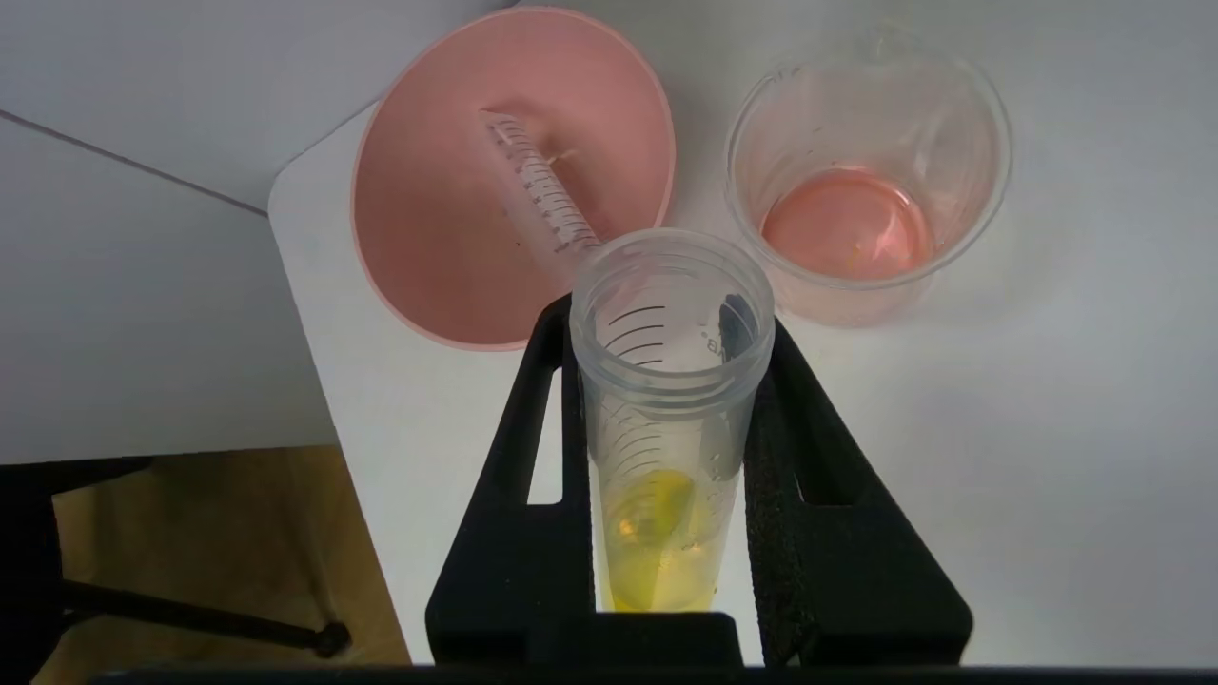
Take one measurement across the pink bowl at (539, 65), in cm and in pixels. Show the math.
Physical size ≈ 14.9 cm
Edge pixels: (374, 287), (638, 52)
Size in the image = sqrt((638 - 374)^2 + (287 - 52)^2) = 353 px
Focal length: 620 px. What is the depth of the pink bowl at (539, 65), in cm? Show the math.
Distance from the camera = focal length * physical size / size in the image = 620 * 14.9 / 353 = 26.2 cm
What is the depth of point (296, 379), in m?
0.699
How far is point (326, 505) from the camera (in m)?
1.255
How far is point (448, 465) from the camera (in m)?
0.338
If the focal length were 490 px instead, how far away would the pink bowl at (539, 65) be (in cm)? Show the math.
Distance from the camera = focal length * physical size / size in the image = 490 * 14.9 / 353 = 20.7 cm
